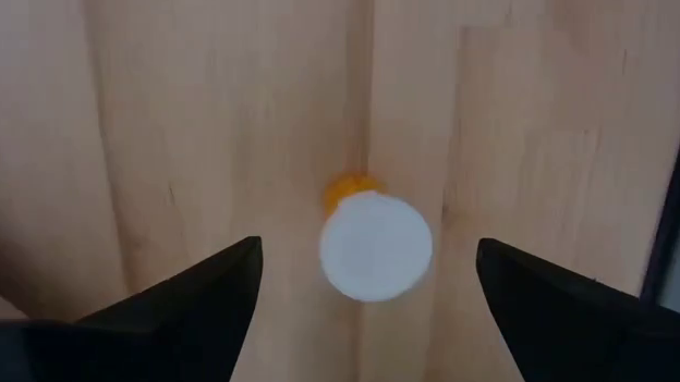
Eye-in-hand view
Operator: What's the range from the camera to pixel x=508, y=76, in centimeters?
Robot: 19.6
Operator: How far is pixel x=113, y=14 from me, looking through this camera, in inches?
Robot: 6.6
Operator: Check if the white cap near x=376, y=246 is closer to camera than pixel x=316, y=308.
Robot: Yep.
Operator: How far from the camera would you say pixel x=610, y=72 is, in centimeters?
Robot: 20.1
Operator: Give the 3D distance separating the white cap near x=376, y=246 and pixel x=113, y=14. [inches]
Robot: 6.4
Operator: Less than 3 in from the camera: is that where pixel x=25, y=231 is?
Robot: Nope.
